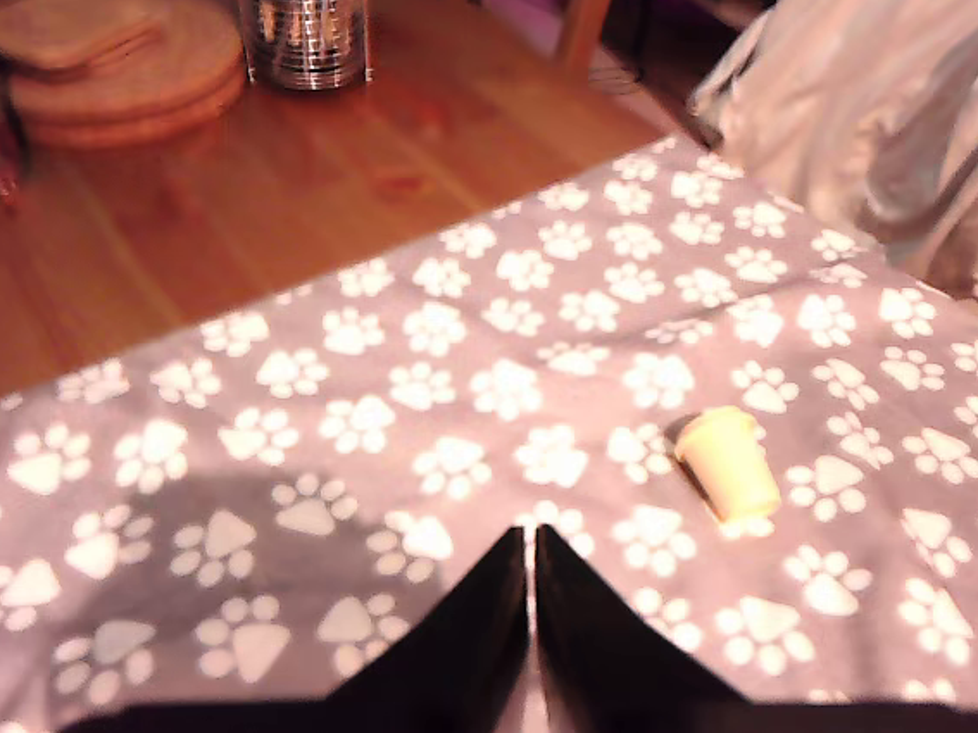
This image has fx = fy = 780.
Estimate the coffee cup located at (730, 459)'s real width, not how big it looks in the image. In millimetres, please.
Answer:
Around 34 millimetres
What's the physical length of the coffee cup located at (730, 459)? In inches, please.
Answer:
Around 1.9 inches
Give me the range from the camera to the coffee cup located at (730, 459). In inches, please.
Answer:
Around 12.7 inches
